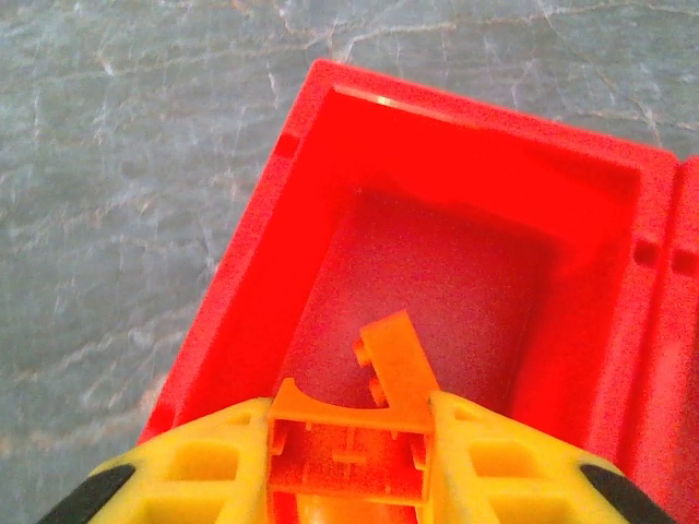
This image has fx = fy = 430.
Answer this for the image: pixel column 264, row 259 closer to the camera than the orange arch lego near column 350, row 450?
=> nope
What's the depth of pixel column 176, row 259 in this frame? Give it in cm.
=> approximately 21.5 centimeters
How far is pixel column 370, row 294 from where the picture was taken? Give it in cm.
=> approximately 19.8 centimeters
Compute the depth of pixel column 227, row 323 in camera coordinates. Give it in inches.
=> approximately 5.0 inches
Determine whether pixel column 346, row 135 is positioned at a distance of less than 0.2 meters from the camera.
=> yep
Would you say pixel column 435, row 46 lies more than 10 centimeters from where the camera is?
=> yep
